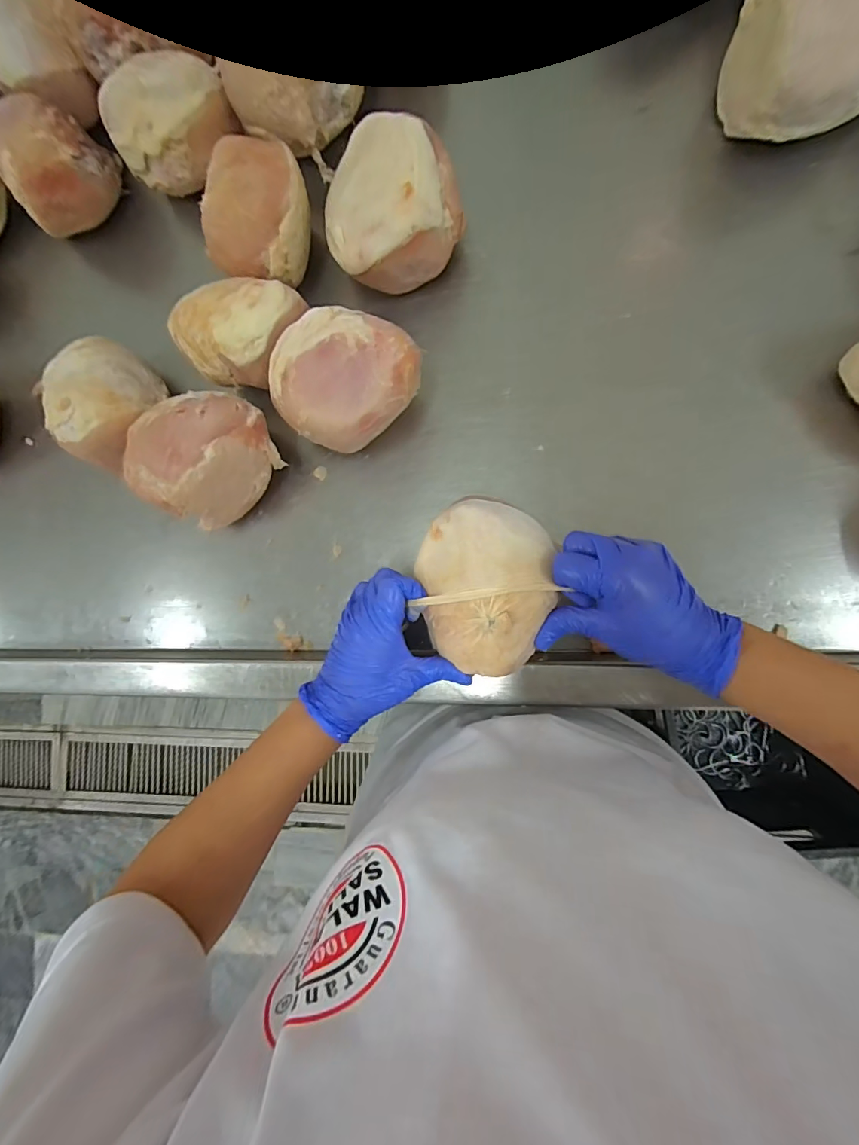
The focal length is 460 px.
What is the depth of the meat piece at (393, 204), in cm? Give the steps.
Edges: (393, 112), (393, 295)
True size ≈ 17.5 cm
Size in pixels = 295 - 112 = 183 px
Distance from the camera = focal length · true size / size in pixels = 460 · 17.5 / 183 = 44.0 cm
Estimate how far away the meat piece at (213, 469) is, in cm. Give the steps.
Edges: (122, 462), (285, 462)
True size ≈ 15.8 cm
Size in pixels = 285 - 122 = 163 px
Distance from the camera = focal length · true size / size in pixels = 460 · 15.8 / 163 = 44.6 cm
